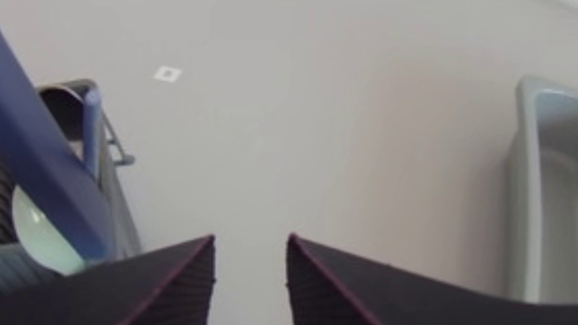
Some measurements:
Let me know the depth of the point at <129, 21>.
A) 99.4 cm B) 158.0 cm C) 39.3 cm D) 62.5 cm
C
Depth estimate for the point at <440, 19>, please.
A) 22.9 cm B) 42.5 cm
B
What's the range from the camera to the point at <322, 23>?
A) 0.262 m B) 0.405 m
B
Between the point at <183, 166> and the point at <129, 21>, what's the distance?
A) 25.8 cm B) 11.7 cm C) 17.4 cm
C
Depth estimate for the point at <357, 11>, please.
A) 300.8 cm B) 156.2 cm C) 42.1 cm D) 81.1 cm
C
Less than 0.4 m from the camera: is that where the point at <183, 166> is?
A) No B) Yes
B
